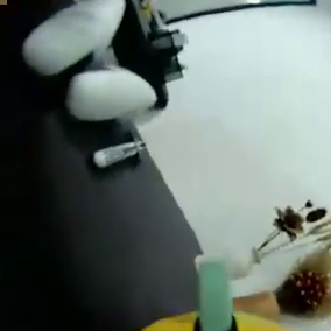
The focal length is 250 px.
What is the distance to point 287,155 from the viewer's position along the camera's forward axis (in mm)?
778

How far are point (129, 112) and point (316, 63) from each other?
130.8 centimetres

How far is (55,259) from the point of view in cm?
10.1

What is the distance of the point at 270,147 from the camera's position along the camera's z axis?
0.821 m

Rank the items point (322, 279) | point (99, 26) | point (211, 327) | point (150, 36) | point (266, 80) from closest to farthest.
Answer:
point (211, 327) < point (99, 26) < point (322, 279) < point (150, 36) < point (266, 80)

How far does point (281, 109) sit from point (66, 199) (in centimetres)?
98.2

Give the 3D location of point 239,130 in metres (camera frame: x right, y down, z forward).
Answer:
(0.282, -0.142, 0.914)

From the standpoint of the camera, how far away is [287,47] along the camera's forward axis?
1235 mm

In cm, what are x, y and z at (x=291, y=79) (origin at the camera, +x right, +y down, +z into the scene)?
(58.8, -43.9, 102.8)

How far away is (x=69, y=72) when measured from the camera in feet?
0.496

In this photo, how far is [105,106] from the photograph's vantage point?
175mm

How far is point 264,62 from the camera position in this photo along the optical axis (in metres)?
1.173

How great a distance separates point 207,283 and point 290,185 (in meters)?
0.725

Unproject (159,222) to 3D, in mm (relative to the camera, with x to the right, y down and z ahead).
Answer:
(-9, 73, 313)

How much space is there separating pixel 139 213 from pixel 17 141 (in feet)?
0.545

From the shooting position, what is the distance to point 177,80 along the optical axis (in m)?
1.251

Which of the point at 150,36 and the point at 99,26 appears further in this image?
the point at 150,36

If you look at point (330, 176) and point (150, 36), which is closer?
point (330, 176)

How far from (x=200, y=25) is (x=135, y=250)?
1.939m

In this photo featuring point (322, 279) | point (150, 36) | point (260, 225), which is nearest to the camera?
point (322, 279)

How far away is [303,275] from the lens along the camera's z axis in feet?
1.320

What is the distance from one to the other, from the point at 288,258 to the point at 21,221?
669 millimetres

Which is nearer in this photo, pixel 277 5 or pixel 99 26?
pixel 99 26
